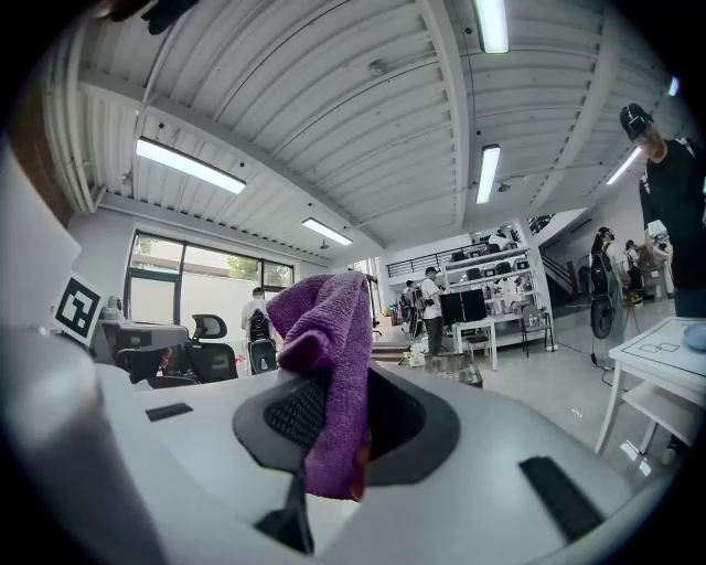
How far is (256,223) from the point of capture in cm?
281.3

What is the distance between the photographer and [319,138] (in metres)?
1.44

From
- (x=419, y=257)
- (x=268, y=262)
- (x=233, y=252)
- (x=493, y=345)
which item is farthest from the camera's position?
(x=419, y=257)

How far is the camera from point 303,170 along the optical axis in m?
1.85

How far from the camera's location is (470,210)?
3.02 m

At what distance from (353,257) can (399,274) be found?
197.5cm

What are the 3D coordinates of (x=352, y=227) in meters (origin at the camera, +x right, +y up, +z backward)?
(0.029, 0.968, -3.056)

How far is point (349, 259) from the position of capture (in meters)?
4.93

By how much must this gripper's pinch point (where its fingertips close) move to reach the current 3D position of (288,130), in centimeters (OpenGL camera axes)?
(-61.4, 153.6, -117.7)

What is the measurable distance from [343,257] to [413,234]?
2.11 metres

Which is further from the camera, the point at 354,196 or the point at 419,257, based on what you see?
the point at 419,257

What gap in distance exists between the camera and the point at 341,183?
7.179ft

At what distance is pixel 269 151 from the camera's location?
148.0cm

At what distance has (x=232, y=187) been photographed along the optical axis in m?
1.46

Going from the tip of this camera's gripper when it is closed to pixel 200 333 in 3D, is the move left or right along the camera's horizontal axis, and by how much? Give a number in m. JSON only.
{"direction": "left", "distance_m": 1.094}

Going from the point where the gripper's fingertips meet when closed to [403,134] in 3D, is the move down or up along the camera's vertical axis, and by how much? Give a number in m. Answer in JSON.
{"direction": "up", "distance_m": 1.641}

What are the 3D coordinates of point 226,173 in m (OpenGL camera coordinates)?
(-1.261, 1.075, -1.300)

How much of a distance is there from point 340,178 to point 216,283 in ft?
10.15

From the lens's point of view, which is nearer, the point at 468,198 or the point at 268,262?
the point at 468,198

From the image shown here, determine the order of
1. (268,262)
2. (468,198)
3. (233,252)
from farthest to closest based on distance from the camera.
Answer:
(268,262), (233,252), (468,198)

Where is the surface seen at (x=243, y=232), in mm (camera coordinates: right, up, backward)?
(-2177, 957, -2988)

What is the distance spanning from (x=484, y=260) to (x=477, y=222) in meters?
1.06

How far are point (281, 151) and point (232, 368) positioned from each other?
2.10 m

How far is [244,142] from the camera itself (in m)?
1.24

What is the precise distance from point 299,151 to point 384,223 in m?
2.30

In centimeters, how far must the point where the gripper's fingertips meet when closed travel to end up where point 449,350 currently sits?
408.3

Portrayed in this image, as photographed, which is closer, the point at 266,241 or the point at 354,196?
the point at 354,196
